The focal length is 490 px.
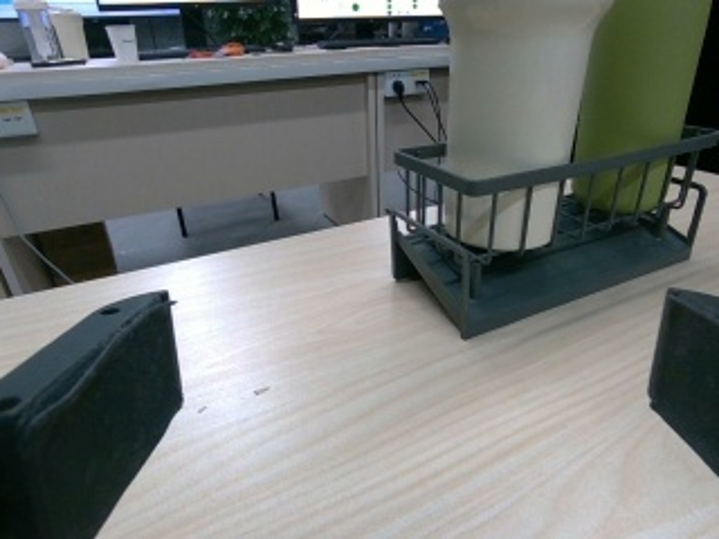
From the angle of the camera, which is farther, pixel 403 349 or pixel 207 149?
pixel 207 149

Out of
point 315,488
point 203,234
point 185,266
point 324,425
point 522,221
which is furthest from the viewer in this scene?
point 203,234

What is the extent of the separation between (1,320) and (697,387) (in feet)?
1.391

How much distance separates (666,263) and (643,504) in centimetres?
24.4

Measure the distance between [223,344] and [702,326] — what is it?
0.933 ft

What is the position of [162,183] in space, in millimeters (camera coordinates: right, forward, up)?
(-592, 1487, 261)

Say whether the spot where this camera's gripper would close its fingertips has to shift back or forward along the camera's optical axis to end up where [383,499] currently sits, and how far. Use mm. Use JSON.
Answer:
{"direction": "forward", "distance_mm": 96}

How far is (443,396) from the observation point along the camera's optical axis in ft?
0.868

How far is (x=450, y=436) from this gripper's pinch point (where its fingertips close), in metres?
0.150

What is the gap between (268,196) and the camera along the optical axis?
2.582 metres

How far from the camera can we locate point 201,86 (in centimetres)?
140.7

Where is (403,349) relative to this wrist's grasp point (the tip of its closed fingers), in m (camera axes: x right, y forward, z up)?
(0.014, 0.192, -0.042)

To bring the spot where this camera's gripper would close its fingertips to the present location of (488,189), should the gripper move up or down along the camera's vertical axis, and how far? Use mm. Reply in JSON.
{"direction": "up", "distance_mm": 52}

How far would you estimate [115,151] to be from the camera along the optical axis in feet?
4.583

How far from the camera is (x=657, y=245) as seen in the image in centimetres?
38.2

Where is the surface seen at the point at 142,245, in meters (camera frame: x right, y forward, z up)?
(-0.926, 2.111, 0.101)

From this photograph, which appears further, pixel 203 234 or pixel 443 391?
pixel 203 234

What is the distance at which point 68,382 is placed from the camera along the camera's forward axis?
64 mm

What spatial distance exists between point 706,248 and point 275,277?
1.226ft

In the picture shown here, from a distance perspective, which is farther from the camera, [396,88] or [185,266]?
[396,88]

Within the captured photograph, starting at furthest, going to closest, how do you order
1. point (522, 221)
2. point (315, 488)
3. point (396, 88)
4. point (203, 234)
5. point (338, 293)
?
point (203, 234) → point (396, 88) → point (338, 293) → point (522, 221) → point (315, 488)

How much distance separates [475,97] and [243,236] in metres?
1.956

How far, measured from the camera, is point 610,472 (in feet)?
0.704

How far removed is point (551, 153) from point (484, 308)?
0.104 metres

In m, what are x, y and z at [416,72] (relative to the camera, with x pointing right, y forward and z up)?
(0.196, 1.652, 0.669)

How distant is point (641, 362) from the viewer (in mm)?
282

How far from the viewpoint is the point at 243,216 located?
2.368 meters
